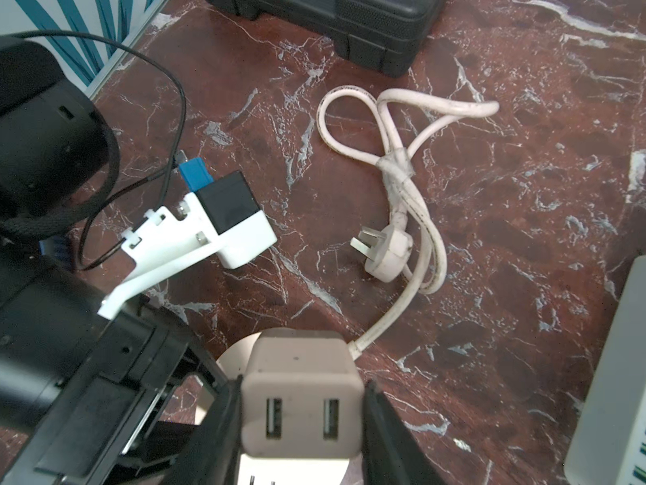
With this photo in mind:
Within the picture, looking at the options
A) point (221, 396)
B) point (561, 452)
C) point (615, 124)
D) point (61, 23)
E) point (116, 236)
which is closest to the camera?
point (221, 396)

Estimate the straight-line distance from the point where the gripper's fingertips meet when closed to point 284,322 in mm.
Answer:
116

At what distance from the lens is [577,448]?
0.189m

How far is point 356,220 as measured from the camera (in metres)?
0.228

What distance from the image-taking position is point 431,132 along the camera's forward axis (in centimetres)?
23.0

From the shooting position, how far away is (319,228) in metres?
0.226

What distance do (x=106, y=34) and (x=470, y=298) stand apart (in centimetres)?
48.0

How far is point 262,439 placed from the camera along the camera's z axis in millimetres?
83

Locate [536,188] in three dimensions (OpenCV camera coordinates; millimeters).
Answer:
(170, -40, 234)

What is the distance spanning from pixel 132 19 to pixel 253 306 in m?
0.391

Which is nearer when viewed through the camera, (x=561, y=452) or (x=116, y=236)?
(x=561, y=452)

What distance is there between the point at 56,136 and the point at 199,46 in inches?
8.24

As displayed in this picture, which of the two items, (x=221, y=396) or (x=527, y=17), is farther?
(x=527, y=17)

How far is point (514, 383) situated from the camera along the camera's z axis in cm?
20.2

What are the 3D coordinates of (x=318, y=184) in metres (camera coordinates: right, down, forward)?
(-0.005, -0.047, 0.235)

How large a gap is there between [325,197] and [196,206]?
121 mm

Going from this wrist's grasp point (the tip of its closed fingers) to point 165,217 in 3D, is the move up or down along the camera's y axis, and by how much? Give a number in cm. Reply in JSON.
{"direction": "up", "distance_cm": 6.2}

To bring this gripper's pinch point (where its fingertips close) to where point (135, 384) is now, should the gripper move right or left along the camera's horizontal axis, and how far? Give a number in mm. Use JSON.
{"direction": "left", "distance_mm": 60}

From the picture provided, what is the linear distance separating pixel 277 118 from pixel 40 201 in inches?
7.27

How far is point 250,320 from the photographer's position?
209 mm

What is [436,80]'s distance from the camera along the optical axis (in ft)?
0.848

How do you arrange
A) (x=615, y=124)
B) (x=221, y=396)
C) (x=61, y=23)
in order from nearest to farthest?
1. (x=221, y=396)
2. (x=615, y=124)
3. (x=61, y=23)

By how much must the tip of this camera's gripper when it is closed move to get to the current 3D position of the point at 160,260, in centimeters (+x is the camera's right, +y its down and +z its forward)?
(-7.6, -4.1, 3.9)

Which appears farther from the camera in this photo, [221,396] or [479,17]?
[479,17]

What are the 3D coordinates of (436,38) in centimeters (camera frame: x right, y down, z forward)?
(10.7, -18.2, 26.9)

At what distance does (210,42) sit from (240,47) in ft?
0.109

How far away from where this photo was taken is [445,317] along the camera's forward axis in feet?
0.692
